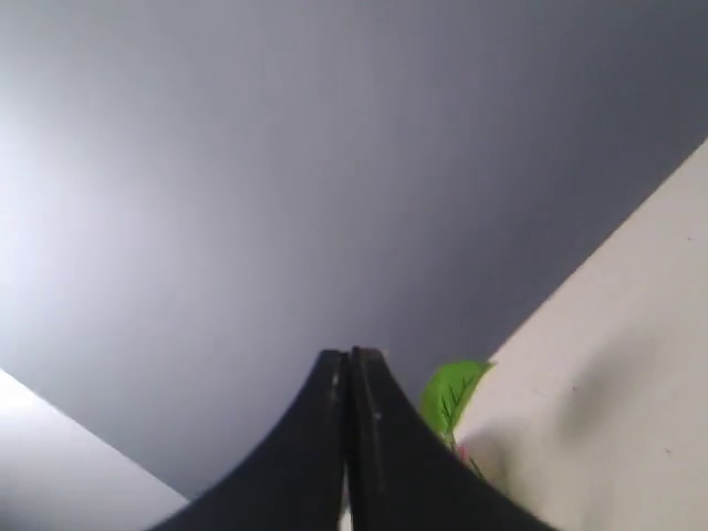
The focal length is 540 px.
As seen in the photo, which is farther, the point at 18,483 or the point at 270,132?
the point at 18,483

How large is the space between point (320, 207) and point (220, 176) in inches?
6.83

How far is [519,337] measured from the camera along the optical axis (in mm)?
674

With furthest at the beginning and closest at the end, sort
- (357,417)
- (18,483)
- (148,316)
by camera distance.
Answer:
(18,483) > (148,316) > (357,417)

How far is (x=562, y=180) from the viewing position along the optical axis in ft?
2.84

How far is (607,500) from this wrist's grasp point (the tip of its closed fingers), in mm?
371

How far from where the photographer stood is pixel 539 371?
1.938 ft

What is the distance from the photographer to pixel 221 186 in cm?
91.9

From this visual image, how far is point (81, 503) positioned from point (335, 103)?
1.15 metres

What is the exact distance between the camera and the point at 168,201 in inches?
37.01

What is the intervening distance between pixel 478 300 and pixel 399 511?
0.94 metres

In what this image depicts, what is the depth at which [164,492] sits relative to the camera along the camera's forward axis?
1277mm

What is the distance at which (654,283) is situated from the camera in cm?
51.7

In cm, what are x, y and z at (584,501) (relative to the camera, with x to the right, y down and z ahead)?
(17.7, 19.7, 41.9)

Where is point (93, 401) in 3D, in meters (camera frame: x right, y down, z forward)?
(-0.534, 0.326, 1.135)

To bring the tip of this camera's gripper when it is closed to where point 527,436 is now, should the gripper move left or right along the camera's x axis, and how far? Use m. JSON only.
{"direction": "right", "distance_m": 0.170}

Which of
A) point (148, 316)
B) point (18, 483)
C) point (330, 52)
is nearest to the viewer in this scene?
point (330, 52)

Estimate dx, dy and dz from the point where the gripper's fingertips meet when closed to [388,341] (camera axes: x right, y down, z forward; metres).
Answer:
(0.068, 0.151, 0.894)

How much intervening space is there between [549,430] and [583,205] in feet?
1.58

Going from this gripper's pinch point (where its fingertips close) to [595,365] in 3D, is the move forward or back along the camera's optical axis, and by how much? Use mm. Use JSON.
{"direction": "forward", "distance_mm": 393}

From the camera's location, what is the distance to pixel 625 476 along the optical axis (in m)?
0.40

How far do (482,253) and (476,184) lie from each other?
126 mm

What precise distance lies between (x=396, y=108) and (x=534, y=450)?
532 millimetres

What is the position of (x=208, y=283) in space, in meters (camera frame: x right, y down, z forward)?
(-0.262, 0.074, 0.992)

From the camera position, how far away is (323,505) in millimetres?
64

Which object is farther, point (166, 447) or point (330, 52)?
point (166, 447)

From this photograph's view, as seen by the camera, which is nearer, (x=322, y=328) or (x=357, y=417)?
(x=357, y=417)
